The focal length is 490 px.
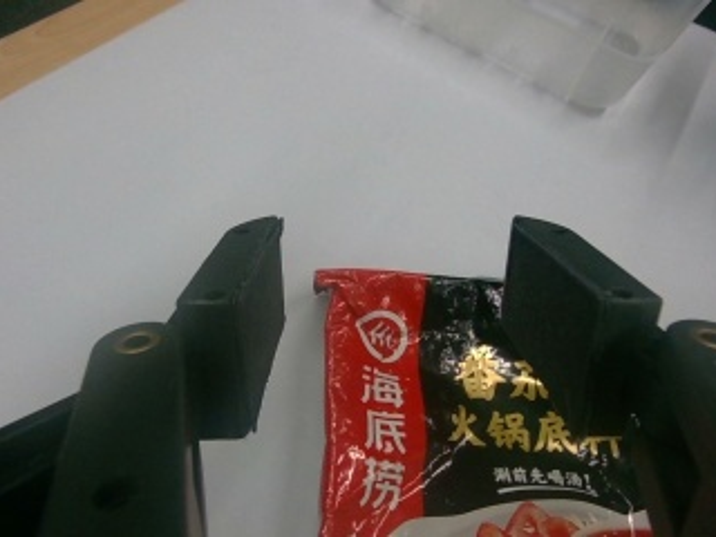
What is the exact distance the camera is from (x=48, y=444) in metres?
0.066

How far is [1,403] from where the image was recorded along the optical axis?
20.2 centimetres

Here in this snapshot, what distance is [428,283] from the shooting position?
225 millimetres

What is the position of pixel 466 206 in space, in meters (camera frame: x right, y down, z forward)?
(0.066, -0.037, 0.294)

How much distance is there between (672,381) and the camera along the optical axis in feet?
0.218

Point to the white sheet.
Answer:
(110, 191)

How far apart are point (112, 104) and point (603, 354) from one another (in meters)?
0.314

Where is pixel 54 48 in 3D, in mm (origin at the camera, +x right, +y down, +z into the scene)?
(-208, -151, 330)

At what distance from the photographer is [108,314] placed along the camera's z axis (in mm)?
229

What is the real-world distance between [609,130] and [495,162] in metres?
0.104

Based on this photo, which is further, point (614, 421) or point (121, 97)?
point (121, 97)

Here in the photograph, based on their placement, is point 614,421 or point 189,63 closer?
point 614,421

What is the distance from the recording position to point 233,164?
0.940 ft

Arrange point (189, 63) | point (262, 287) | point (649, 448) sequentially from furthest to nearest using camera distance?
point (189, 63) → point (262, 287) → point (649, 448)

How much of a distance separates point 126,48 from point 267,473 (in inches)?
11.45

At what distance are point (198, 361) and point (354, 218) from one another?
8.01 inches

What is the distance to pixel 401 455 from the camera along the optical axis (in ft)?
0.624

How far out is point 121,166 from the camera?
27.4 centimetres
